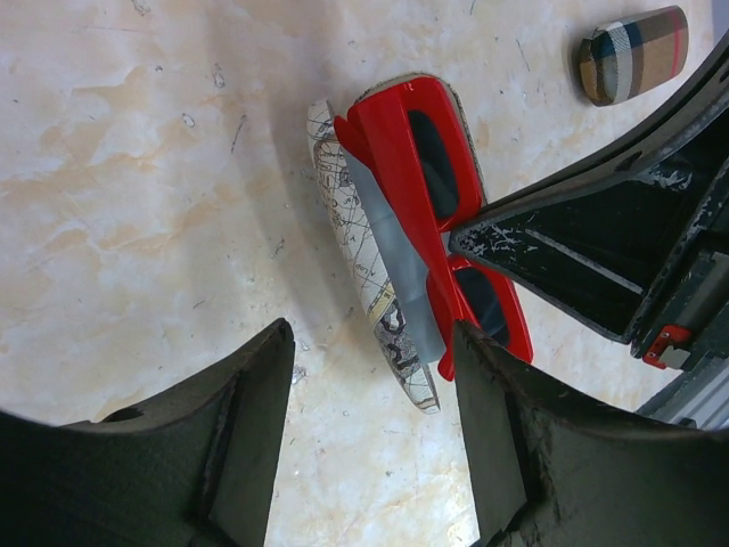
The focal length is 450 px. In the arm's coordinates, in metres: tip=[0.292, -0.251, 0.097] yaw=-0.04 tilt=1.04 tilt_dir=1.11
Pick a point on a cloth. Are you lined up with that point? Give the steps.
Cloth: at (393, 244)
Spot straight below the gripper: (278, 318)
Gap right in the picture ≈ 0.061 m
Gap up in the picture ≈ 0.038 m
Picture right, in the arm's axes = (cos(yaw), sin(yaw)) = (cos(-0.04), sin(-0.04)) = (0.999, -0.040)
Picture up, in the arm's axes = (-sin(yaw), cos(yaw)) = (0.040, 0.999)
Move = gap right * picture right + gap up * picture up = 0.061 * (0.999, -0.040) + 0.038 * (0.040, 0.999) = (0.062, 0.036) m
New position = tip + move = (0.292, -0.251) + (0.062, 0.036) = (0.354, -0.215) m
Length of the move = sqrt(0.062^2 + 0.036^2) = 0.072 m
Lined up (within 0.02 m)? 0.072 >= 0.02, so no
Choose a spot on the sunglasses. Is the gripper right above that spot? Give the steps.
Sunglasses: at (399, 149)
Spot straight below the gripper: (278, 318)
Gap right in the picture ≈ 0.019 m
Gap up in the picture ≈ 0.068 m
Picture right, in the arm's axes = (cos(yaw), sin(yaw)) = (cos(-0.04), sin(-0.04)) = (0.999, -0.040)
Picture up, in the arm's axes = (-sin(yaw), cos(yaw)) = (0.040, 0.999)
Move = gap right * picture right + gap up * picture up = 0.019 * (0.999, -0.040) + 0.068 * (0.040, 0.999) = (0.022, 0.067) m
New position = tip + move = (0.292, -0.251) + (0.022, 0.067) = (0.314, -0.184) m
Length of the move = sqrt(0.022^2 + 0.067^2) = 0.071 m
Lined up (within 0.02 m)? 0.071 >= 0.02, so no
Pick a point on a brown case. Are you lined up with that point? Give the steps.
Brown case: at (632, 51)
Spot straight below the gripper: (278, 318)
Gap right in the picture ≈ 0.267 m
Gap up in the picture ≈ 0.194 m
Picture right, in the arm's axes = (cos(yaw), sin(yaw)) = (cos(-0.04), sin(-0.04)) = (0.999, -0.040)
Picture up, in the arm's axes = (-sin(yaw), cos(yaw)) = (0.040, 0.999)
Move = gap right * picture right + gap up * picture up = 0.267 * (0.999, -0.040) + 0.194 * (0.040, 0.999) = (0.274, 0.183) m
New position = tip + move = (0.292, -0.251) + (0.274, 0.183) = (0.566, -0.068) m
Length of the move = sqrt(0.274^2 + 0.183^2) = 0.329 m
Lined up (within 0.02 m)? 0.329 >= 0.02, so no
